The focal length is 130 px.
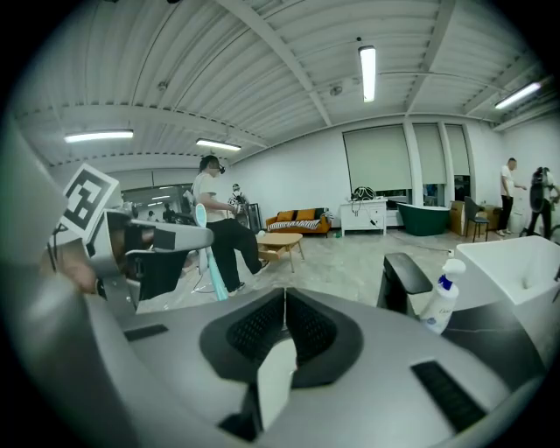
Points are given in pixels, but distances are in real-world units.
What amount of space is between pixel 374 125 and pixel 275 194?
350.3 cm

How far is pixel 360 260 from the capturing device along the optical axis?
72.49 inches

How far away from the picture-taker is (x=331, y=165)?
3.294 metres

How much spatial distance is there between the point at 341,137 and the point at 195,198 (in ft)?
11.950

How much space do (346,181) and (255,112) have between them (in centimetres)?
272.5

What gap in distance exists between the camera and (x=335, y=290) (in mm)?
1353

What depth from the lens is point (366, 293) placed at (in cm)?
117.5

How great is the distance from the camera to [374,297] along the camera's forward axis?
1083 millimetres

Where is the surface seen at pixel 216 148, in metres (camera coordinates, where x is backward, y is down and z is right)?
(-3.547, -2.344, -2.058)

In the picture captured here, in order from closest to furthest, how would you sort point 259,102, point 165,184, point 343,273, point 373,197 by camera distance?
point 343,273
point 259,102
point 373,197
point 165,184

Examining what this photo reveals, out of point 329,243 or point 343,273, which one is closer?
point 343,273

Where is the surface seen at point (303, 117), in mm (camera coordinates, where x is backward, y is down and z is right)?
(-2687, -2568, 497)

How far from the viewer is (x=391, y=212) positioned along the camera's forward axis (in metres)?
2.647

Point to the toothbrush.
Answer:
(213, 267)

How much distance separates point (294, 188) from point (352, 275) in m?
3.012

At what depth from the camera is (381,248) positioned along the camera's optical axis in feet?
6.699

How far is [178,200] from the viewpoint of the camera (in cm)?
362.8

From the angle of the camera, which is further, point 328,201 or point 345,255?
point 328,201
